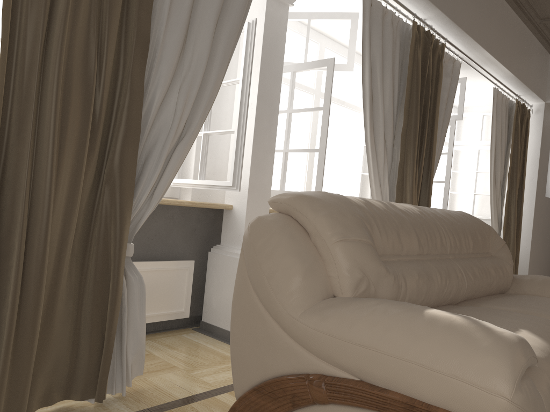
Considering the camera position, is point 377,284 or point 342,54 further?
point 342,54

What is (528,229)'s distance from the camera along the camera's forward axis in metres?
5.50

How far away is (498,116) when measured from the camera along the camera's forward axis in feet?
16.0

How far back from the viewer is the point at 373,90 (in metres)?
3.16

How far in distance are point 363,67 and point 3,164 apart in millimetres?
2208

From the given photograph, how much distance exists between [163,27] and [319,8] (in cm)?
191

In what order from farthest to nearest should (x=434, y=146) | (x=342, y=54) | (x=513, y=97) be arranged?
1. (x=513, y=97)
2. (x=342, y=54)
3. (x=434, y=146)

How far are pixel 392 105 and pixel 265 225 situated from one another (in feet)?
6.19

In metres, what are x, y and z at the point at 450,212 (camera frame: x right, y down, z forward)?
(0.98, 0.04, 2.65)

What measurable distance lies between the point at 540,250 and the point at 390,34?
3.93 metres

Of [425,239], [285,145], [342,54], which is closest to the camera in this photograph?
[425,239]

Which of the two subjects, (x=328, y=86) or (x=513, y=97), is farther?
(x=513, y=97)

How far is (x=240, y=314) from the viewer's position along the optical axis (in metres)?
1.74

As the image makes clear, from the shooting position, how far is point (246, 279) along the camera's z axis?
5.75ft

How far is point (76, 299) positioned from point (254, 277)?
0.69 m

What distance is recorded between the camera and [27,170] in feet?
4.92

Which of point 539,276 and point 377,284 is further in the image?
point 539,276

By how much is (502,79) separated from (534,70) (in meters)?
0.58

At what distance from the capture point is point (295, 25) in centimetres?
375

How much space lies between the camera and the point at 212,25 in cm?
207

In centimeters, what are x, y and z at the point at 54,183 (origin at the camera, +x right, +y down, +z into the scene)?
(-73, -8, 157)

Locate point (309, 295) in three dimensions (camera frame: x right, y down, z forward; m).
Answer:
(0.11, 0.30, 1.57)

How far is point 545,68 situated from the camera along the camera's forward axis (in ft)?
17.7
